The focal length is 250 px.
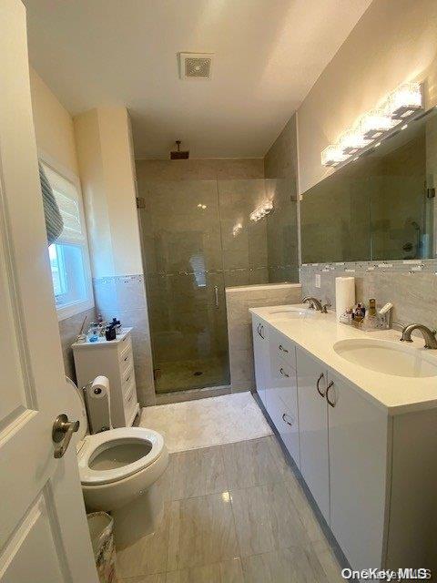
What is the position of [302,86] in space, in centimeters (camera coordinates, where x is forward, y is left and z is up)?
(193, -64, 156)

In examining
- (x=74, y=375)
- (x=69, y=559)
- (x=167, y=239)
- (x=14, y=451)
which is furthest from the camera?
(x=167, y=239)

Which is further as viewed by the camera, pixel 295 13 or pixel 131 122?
pixel 131 122

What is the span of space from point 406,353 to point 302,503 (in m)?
0.97

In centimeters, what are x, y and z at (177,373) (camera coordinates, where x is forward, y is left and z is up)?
(279, 46, -91)

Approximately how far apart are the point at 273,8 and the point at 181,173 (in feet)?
6.14

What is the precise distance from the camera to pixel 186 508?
4.51 ft

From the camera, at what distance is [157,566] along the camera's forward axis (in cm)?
111

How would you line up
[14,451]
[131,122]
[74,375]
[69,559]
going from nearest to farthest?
[14,451] < [69,559] < [74,375] < [131,122]

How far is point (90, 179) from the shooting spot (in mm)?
2154

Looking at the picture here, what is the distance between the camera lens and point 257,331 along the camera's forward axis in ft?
6.94

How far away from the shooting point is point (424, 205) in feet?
3.78

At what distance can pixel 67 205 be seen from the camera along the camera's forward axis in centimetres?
201

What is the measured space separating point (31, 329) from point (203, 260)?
2262 mm

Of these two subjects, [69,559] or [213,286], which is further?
[213,286]

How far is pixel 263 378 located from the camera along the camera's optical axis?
80.4 inches

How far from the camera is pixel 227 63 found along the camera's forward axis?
166cm

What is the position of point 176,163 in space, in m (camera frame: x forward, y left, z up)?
(3.03, 0.51, 1.53)

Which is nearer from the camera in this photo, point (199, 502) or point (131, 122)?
point (199, 502)

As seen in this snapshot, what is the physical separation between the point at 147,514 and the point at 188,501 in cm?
25

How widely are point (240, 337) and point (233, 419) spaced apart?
0.71 metres

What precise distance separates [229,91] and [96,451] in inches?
101

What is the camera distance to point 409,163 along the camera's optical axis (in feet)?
4.04
